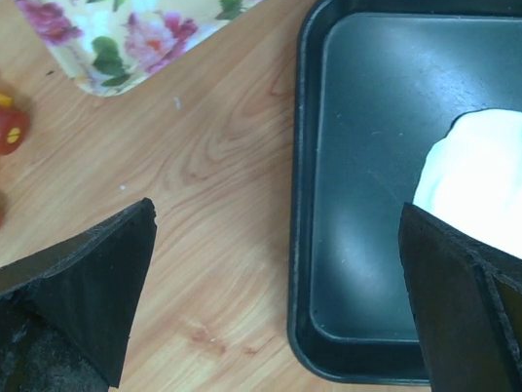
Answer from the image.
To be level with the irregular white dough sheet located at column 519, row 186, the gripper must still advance 7 cm.
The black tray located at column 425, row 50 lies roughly 15 cm from the fingertips.
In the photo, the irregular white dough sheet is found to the right of the gripper.
